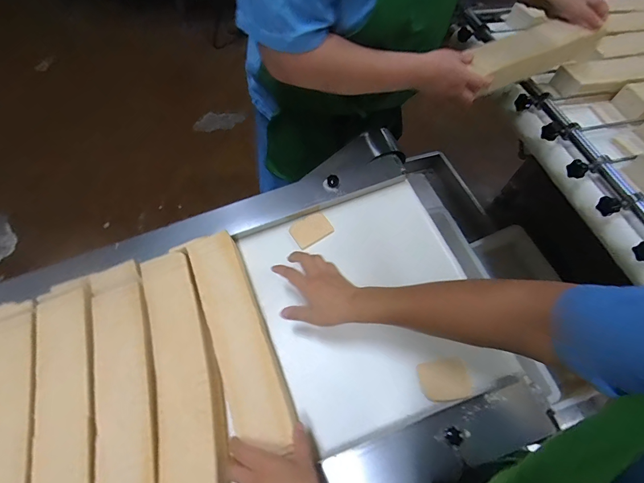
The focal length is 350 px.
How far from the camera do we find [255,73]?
73.7 centimetres

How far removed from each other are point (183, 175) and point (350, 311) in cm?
171.3

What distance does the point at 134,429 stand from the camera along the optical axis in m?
0.481

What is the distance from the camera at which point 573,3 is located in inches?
28.49

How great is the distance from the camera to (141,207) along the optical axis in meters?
1.863

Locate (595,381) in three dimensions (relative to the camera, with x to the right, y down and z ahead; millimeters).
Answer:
(245, 126, 314)

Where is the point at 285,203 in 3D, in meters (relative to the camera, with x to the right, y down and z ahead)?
(-0.074, -0.078, 0.713)

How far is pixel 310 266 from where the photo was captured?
536mm

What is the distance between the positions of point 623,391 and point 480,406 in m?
0.245

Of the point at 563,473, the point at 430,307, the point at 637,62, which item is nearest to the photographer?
the point at 563,473

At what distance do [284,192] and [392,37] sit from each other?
13.16 inches

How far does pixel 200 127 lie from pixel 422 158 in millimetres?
1340

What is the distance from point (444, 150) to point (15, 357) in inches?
79.41

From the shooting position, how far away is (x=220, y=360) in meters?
0.520

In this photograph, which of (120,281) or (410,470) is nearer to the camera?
(410,470)

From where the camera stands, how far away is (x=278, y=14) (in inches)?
19.25

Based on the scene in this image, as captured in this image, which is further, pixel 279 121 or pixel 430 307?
pixel 279 121

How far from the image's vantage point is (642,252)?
0.600 meters

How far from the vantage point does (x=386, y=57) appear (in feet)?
1.903

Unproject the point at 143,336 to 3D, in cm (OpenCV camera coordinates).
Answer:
(-27.7, 14.8, 54.4)

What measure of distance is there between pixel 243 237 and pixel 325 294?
9.41 inches

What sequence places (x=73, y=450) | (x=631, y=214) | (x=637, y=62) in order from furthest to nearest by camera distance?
(x=637, y=62), (x=631, y=214), (x=73, y=450)

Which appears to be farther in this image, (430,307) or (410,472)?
(410,472)
